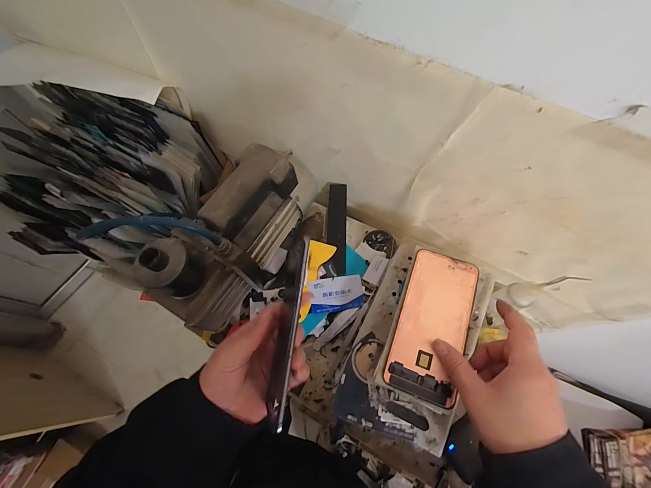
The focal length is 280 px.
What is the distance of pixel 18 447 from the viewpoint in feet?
3.35

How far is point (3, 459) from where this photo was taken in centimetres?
97.6

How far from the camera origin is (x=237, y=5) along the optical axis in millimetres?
363

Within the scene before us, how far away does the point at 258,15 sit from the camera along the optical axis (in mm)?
358

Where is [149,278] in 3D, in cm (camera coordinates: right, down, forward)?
(-17.7, 3.5, 28.0)

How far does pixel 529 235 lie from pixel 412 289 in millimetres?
239

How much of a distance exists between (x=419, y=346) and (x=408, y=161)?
268mm

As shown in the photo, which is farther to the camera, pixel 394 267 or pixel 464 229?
pixel 464 229

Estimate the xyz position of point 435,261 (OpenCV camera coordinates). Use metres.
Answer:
(0.134, 0.021, 0.339)

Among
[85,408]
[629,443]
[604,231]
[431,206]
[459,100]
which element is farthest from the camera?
[85,408]

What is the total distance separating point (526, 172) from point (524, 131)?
59 mm

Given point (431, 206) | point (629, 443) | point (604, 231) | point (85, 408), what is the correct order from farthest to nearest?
point (85, 408), point (629, 443), point (431, 206), point (604, 231)

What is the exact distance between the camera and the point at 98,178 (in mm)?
666

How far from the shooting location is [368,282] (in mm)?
448

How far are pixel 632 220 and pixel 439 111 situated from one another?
25.9 cm

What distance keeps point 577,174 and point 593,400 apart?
2.553ft

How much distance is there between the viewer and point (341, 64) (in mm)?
348

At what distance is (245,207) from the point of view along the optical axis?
35.0cm

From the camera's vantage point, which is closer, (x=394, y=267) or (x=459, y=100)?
(x=459, y=100)

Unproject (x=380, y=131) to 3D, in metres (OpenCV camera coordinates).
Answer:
(0.080, -0.164, 0.406)

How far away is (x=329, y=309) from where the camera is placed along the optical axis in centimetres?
43.6

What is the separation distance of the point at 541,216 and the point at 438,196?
0.457 feet

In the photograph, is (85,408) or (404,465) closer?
(404,465)
